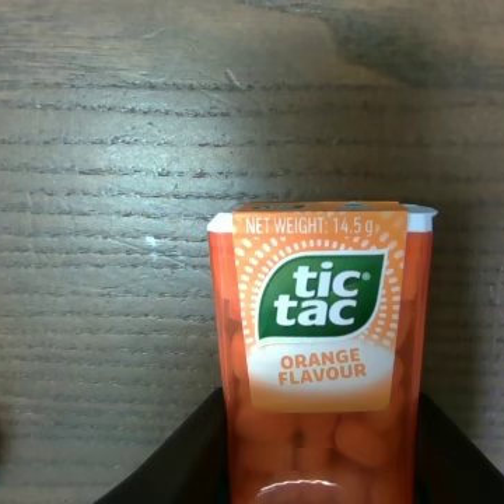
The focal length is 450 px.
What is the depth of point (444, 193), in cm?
9.2
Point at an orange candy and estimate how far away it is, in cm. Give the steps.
Pixel: (360, 443)
Edge pixels: (337, 427), (386, 459)
Apparent span = √((386 − 337)² + (459 − 427)²) = 59 px
True span ≈ 1.0 cm
Depth = focal length × true span / apparent span = 450 × 1.0 / 59 = 7.6 cm
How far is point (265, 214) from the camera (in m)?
0.07
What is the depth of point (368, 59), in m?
0.09
